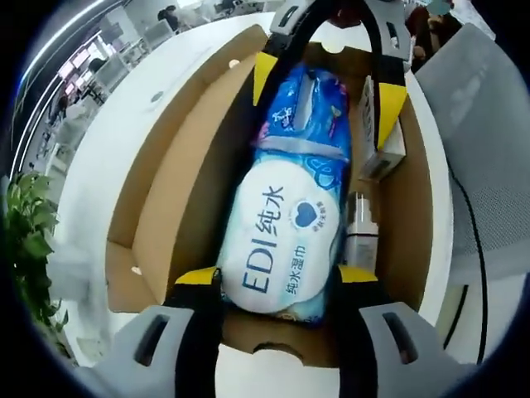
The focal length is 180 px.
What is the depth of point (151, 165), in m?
0.200
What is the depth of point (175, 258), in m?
0.092
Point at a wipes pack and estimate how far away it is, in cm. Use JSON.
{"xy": [278, 252], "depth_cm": 11.1}
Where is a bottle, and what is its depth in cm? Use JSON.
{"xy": [363, 231], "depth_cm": 13.5}
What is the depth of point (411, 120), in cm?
10.8
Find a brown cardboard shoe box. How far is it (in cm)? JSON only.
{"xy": [192, 162], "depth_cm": 12.1}
